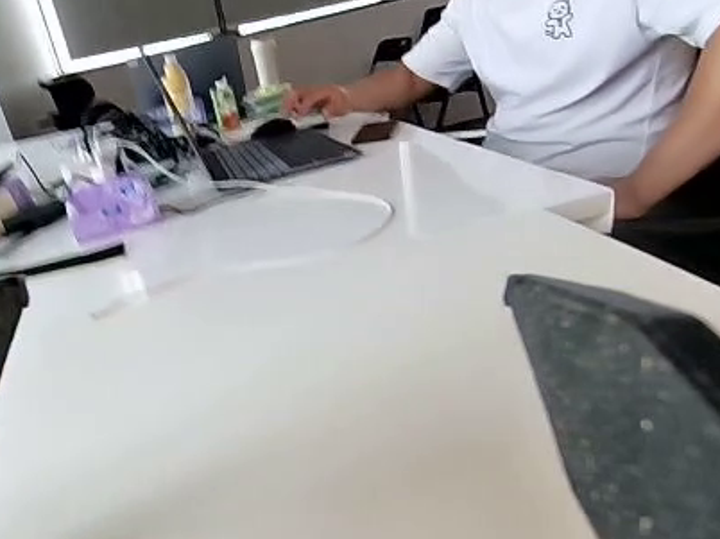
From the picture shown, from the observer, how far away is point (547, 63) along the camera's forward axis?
887 millimetres

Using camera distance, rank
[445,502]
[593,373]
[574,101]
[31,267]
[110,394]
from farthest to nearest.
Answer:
1. [574,101]
2. [31,267]
3. [110,394]
4. [445,502]
5. [593,373]

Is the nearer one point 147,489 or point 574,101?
point 147,489

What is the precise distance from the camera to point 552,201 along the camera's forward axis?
0.576 m

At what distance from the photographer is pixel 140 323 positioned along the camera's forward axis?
0.461 meters

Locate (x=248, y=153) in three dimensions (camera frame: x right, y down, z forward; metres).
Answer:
(-0.208, -0.217, 0.986)

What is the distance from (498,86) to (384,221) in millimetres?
508

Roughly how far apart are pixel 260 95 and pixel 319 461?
1.290 meters

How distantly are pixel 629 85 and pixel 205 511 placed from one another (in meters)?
0.851

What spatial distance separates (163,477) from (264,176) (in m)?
0.593

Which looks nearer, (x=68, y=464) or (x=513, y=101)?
(x=68, y=464)

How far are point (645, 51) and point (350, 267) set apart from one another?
2.004ft

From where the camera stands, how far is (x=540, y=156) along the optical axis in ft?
3.155

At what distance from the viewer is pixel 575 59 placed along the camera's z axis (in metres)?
0.855

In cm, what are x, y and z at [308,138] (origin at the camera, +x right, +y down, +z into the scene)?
(-9.6, -24.5, 100.6)

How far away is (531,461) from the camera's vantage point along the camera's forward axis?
27.6 centimetres

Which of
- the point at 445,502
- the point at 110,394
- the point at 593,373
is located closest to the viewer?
the point at 593,373

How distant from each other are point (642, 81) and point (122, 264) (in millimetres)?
774

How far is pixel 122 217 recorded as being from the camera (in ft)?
2.273

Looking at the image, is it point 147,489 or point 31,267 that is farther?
point 31,267

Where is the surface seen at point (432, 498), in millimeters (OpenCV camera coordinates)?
(32, 105, 260)

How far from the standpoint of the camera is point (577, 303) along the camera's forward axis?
77 millimetres

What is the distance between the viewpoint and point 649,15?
76.9 cm
